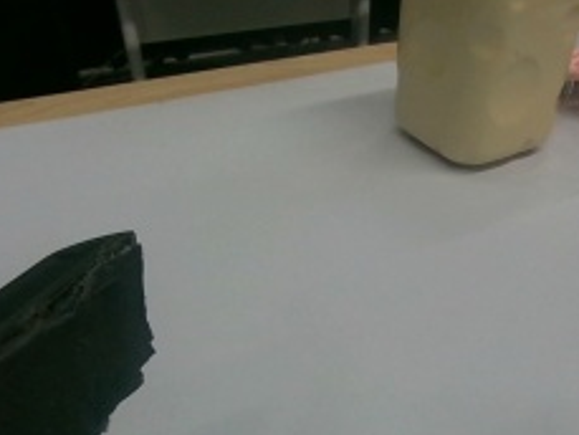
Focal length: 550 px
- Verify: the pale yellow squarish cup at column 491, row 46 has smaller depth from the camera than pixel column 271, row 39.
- yes
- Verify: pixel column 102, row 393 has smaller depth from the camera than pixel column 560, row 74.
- yes
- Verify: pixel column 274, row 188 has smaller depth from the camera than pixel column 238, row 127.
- yes
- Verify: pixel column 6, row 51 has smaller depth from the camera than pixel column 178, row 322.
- no
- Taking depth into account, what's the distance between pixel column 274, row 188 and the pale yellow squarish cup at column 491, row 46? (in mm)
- 138 mm
